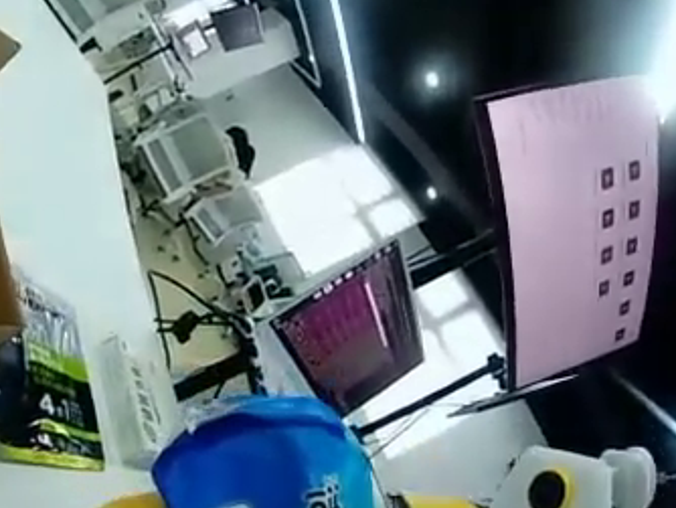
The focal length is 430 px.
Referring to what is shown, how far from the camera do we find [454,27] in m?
2.98

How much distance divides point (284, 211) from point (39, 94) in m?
4.74

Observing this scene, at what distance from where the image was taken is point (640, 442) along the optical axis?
2725mm

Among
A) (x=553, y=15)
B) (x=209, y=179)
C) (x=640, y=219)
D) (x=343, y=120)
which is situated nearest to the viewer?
(x=640, y=219)

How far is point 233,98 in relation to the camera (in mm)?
5898

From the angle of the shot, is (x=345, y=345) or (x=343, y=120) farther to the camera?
(x=343, y=120)

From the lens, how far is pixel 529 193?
609 millimetres

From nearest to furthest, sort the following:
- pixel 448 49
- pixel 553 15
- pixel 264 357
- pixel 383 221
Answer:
pixel 264 357, pixel 553 15, pixel 448 49, pixel 383 221

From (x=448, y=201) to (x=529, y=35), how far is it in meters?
2.28

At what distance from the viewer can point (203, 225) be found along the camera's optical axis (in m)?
3.47

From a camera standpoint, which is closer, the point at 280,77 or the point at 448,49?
the point at 448,49

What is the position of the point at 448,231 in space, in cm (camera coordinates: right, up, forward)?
(130.2, 28.0, 493.2)

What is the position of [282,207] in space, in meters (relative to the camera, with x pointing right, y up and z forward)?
(-0.672, 0.576, 5.200)

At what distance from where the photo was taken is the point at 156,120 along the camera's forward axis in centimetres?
294.1

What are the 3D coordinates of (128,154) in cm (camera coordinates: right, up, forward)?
(-159.6, 81.7, 298.6)

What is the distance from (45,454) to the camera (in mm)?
204

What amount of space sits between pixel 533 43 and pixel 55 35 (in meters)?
2.74

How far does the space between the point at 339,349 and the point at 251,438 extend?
1.969 ft

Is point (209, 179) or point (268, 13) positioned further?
point (268, 13)

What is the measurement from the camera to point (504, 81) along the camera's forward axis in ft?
9.40

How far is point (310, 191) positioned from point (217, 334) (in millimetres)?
2351

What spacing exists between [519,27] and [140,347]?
295.1 cm

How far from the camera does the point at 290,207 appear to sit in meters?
5.21
